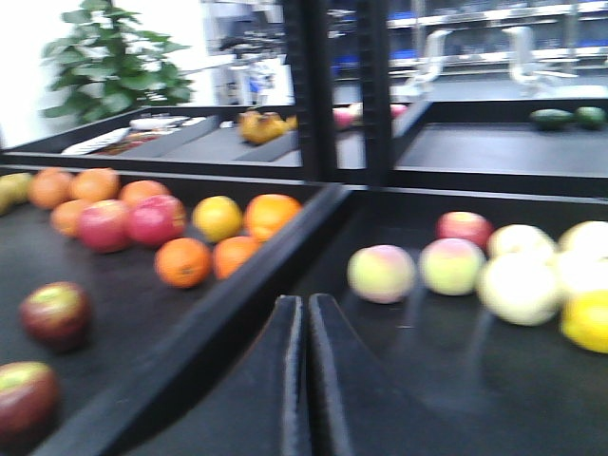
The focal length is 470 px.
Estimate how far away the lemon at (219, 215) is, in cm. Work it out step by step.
Real span ≈ 7.9 cm
Edge pixels: (202, 232), (234, 202)
Apparent span = sqrt((234 - 202)^2 + (232 - 202)^2) = 44 px
Depth = focal length * real span / apparent span = 470 * 7.9 / 44 = 84.4 cm
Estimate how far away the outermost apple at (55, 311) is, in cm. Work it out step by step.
Real span ≈ 8.4 cm
Edge pixels: (48, 284), (65, 350)
Apparent span = sqrt((65 - 48)^2 + (350 - 284)^2) = 68 px
Depth = focal length * real span / apparent span = 470 * 8.4 / 68 = 58.1 cm
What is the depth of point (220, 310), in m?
0.527
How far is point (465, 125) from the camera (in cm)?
148.3
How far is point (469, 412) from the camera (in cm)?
45.4
